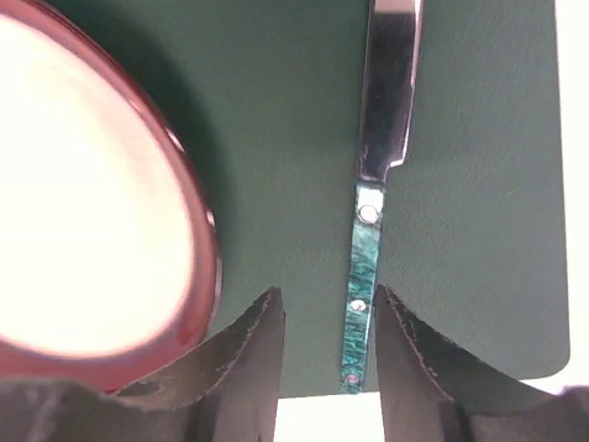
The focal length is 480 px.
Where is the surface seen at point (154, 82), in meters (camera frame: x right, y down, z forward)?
(-0.053, -0.053, 0.192)

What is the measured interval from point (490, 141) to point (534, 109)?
0.060 feet

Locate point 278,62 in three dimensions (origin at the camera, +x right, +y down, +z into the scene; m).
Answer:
(-0.006, -0.058, 0.178)

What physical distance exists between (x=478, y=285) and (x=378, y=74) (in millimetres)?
101

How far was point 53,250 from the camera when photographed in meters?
0.232

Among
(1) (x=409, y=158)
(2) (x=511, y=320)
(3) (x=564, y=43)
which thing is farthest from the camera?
(2) (x=511, y=320)

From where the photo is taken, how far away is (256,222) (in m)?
0.212

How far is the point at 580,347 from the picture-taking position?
0.685 feet

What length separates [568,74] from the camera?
15.9 cm

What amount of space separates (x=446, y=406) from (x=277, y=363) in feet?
0.283

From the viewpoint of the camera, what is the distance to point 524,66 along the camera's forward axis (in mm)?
161

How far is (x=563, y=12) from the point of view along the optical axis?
0.497 ft

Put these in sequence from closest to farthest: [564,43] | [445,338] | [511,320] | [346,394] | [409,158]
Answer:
[445,338], [564,43], [409,158], [511,320], [346,394]

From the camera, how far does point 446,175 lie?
18.4 centimetres

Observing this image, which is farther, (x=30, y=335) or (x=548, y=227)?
(x=30, y=335)

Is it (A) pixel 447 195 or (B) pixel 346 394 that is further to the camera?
(B) pixel 346 394

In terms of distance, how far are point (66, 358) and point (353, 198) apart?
181 millimetres

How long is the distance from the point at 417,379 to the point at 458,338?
0.511 ft

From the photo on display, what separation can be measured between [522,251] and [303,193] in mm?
94

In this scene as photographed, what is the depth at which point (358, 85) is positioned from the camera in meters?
0.176

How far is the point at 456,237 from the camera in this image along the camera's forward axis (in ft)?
0.642

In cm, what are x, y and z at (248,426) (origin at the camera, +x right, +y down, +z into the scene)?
(-0.9, 4.0, 9.2)

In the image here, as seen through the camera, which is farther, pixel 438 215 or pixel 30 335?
pixel 30 335
